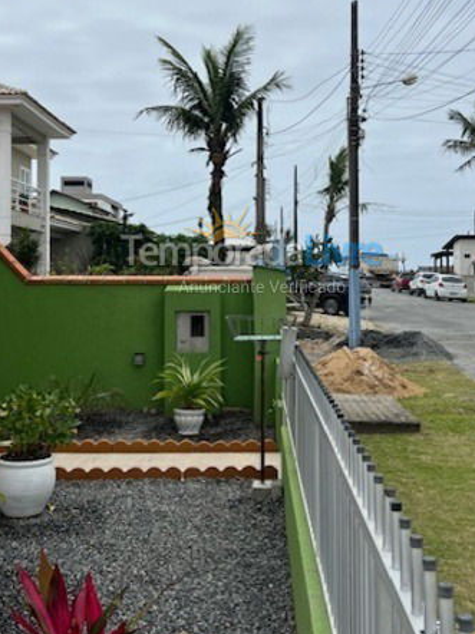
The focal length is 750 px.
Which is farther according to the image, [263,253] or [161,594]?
[263,253]

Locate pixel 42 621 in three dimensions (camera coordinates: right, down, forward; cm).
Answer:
(-66, 102, 267)

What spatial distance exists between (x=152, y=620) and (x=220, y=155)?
1874 cm

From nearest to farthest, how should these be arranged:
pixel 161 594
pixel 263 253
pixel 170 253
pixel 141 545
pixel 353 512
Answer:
pixel 353 512, pixel 161 594, pixel 141 545, pixel 263 253, pixel 170 253

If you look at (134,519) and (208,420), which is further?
(208,420)

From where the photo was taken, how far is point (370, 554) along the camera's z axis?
189 centimetres

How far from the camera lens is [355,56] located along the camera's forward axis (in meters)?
17.0

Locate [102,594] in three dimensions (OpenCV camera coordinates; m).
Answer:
(-0.78, 1.60, 4.57)

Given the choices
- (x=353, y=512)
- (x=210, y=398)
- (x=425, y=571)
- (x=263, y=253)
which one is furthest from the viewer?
(x=263, y=253)

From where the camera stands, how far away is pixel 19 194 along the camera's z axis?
22.6 m

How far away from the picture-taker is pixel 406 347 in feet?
59.9

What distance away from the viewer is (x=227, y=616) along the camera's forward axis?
4.30m

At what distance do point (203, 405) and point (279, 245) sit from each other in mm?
11017

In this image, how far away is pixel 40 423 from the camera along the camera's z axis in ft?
19.3

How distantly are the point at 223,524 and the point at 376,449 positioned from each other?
316 cm

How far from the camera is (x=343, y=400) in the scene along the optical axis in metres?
10.9

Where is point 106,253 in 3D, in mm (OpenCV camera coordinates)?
(-4891, -2416, 28336)

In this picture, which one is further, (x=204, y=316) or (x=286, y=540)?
(x=204, y=316)

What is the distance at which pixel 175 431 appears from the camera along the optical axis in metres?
8.67

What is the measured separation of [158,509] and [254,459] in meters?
1.56

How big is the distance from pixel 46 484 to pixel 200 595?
6.02 ft

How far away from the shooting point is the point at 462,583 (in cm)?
475

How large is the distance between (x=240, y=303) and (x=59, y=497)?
3535 millimetres
